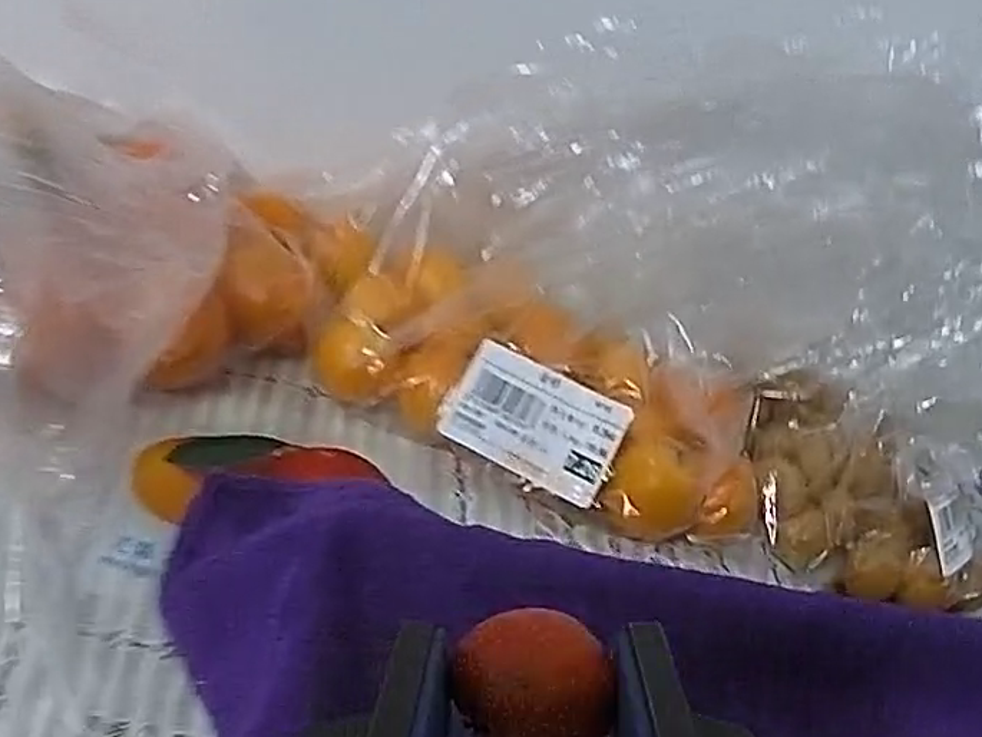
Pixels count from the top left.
**Question:** Is the white label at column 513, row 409 less broad than 2 centimetres? Write 1 for yes and 0 for no.
**Answer:** 0

**Question:** For the small dark red-orange fruit at column 529, row 668 to reach the location of the purple towel at column 936, row 733, what distances along the camera's left/right, up/down and forward/back are needed? [centimetres]
**Answer:** Right by 14.4 centimetres / down by 7.7 centimetres / forward by 16.1 centimetres

**Question:** Is the white label closer to the camera than the small dark red-orange fruit at column 529, row 668? Answer closer if so, farther if not.
**Answer:** Farther

**Question:** If someone slid the small dark red-orange fruit at column 529, row 668 over to the white label, would it travel up or down in the frame?
**Answer:** Up

**Question:** Relative to the purple towel at column 936, row 733, tell me if the white label is right or left in the image.
**Answer:** Left

